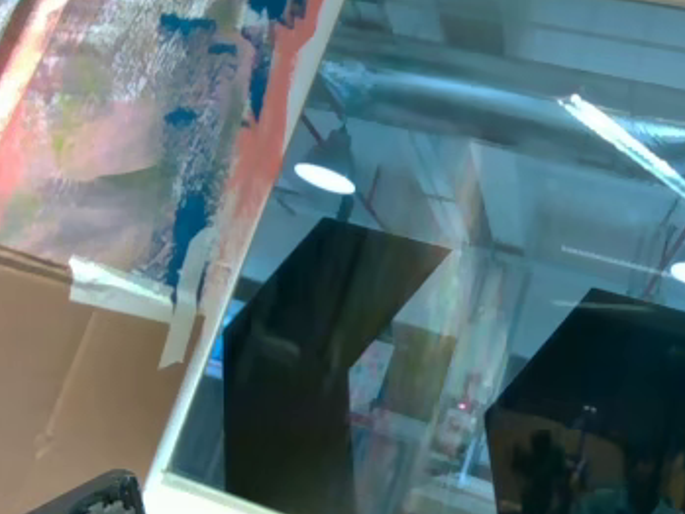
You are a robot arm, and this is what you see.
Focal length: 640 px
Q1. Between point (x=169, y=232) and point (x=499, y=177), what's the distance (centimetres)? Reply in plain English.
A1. The 3D distance between point (x=169, y=232) and point (x=499, y=177) comes to 47.4 centimetres.

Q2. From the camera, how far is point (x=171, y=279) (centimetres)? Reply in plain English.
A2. Point (x=171, y=279) lies at roughly 87.9 centimetres from the camera.

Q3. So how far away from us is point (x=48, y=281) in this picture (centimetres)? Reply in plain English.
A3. From the lens, point (x=48, y=281) is about 69.1 centimetres away.

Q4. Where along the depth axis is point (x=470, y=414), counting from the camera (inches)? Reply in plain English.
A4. Point (x=470, y=414) is at a depth of 34.1 inches.

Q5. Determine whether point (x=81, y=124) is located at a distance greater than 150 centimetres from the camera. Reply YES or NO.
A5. NO

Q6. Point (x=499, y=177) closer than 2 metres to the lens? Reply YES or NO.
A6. YES

